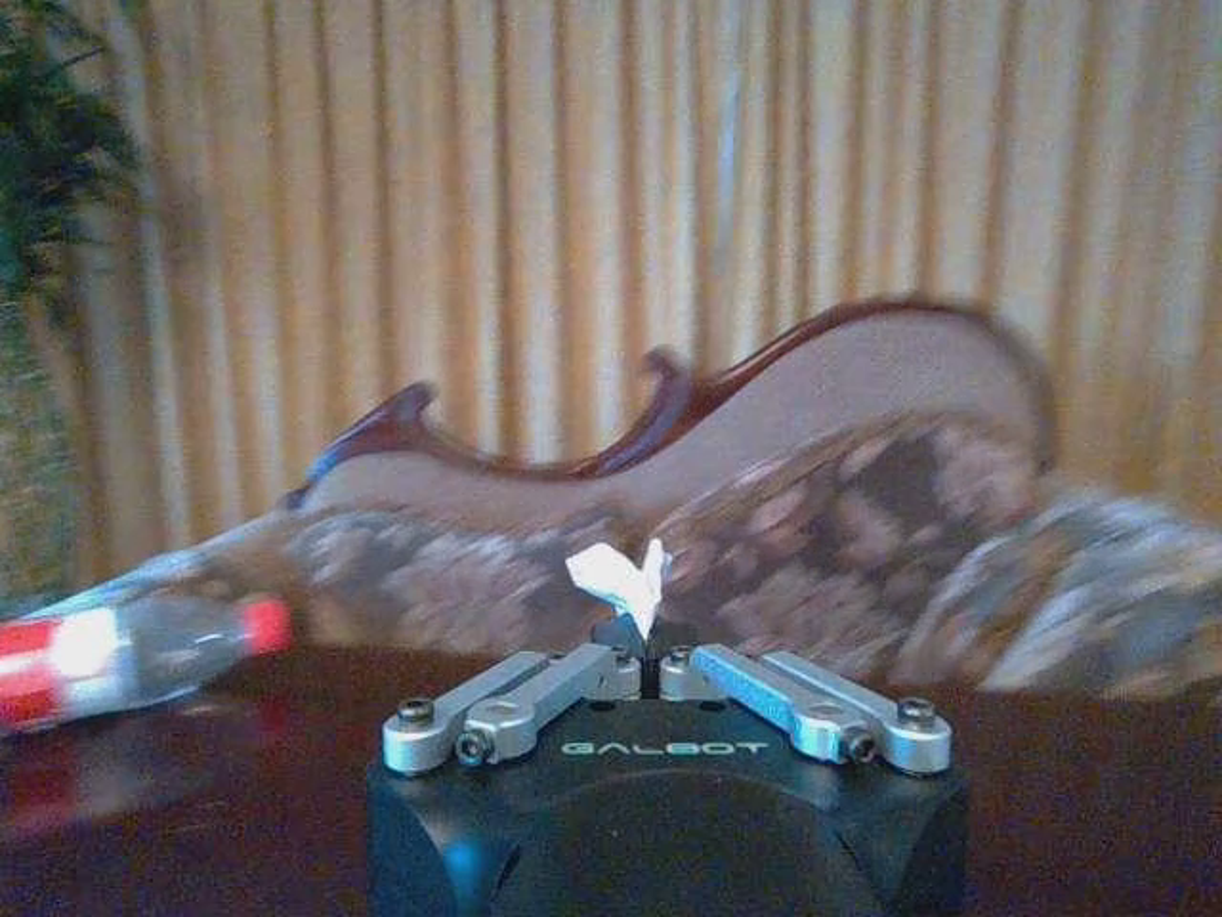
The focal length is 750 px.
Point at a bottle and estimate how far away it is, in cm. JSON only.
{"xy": [134, 654], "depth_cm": 42.1}
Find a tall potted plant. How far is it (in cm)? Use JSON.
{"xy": [65, 142], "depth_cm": 167.8}
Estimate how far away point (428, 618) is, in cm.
145.0
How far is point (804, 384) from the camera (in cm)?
155.5
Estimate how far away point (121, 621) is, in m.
0.424
